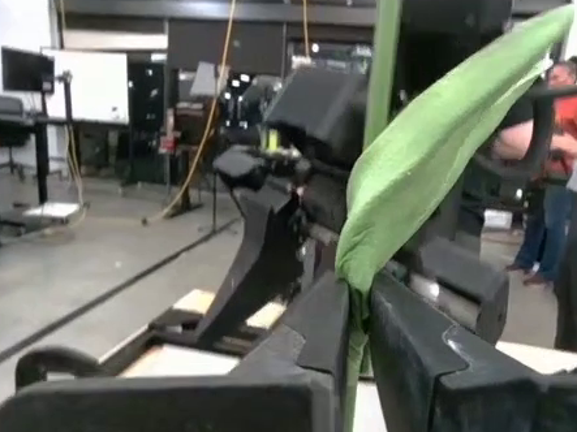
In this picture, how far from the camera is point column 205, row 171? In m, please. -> 4.84 metres
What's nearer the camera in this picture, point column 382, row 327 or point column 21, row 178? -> Point column 382, row 327
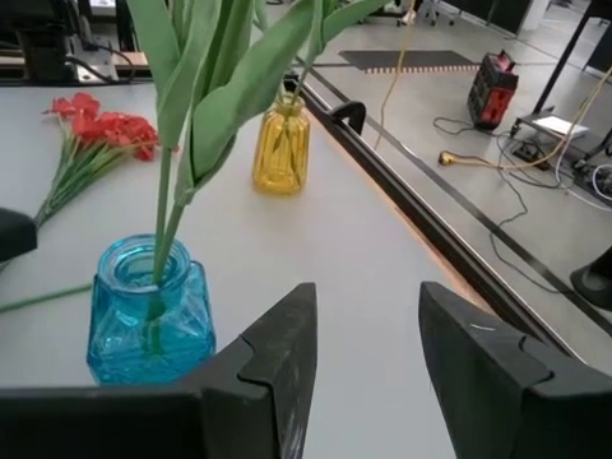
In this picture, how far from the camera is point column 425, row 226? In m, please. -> 0.50 metres
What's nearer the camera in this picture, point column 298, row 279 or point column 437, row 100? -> Point column 298, row 279
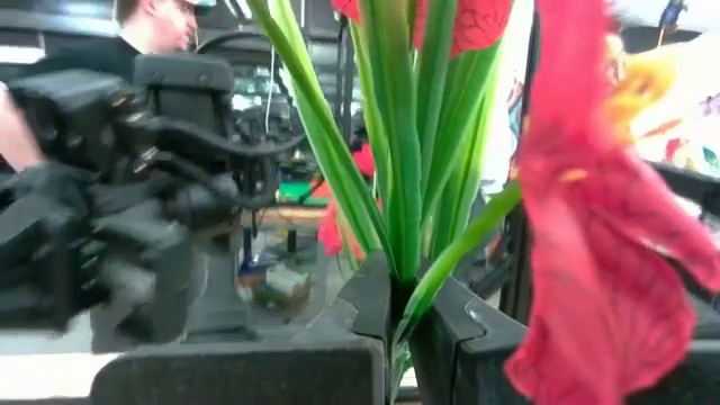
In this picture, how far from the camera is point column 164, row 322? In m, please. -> 0.15 metres
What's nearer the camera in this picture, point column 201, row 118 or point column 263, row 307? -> Point column 201, row 118
